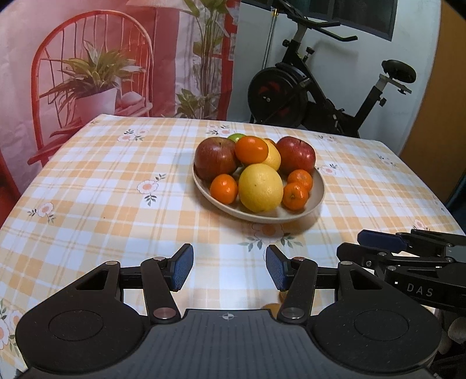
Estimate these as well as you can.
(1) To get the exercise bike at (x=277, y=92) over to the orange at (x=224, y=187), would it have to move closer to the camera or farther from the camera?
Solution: closer
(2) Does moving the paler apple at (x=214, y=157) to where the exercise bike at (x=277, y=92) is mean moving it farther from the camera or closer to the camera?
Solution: farther
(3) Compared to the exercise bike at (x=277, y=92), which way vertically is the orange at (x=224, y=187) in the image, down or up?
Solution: down
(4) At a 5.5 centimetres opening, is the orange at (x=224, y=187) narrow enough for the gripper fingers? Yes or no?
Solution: Yes.
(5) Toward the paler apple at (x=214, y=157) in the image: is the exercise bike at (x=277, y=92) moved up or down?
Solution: down
